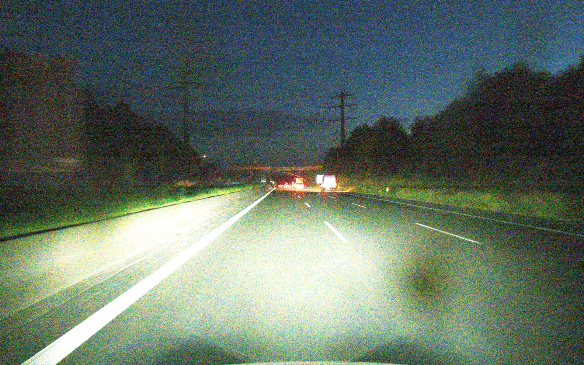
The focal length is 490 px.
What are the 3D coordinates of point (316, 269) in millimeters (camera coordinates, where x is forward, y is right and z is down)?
(8934, 353, 1553)

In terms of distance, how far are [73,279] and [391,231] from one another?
415 inches

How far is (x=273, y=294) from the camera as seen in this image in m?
6.89

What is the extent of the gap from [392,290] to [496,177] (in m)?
33.8

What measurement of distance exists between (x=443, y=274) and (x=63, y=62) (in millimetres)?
7711

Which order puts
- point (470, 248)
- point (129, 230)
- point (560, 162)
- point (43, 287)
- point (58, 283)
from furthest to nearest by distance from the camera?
point (560, 162), point (470, 248), point (129, 230), point (58, 283), point (43, 287)

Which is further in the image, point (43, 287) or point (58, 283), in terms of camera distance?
point (58, 283)

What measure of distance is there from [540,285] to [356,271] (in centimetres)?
295

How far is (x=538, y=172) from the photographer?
1209 inches

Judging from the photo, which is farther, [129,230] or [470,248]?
[470,248]

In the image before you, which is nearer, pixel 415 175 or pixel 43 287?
pixel 43 287

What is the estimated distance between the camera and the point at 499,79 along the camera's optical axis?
4655cm

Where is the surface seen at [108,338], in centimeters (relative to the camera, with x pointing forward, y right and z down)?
(495, -190, 152)

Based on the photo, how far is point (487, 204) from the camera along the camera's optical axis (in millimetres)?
29703

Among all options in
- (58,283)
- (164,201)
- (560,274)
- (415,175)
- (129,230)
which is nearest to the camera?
(58,283)

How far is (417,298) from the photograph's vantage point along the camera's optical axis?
21.9 ft

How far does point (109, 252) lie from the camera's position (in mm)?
8947

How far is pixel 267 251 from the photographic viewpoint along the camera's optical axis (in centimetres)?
1119

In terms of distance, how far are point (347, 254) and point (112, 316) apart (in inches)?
236

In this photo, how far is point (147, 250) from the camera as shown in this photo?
10935 millimetres

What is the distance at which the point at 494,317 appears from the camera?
578 cm

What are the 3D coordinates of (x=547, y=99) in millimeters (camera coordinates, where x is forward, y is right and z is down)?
(33801, 17260, -5215)

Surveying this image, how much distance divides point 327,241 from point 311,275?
15.8 feet
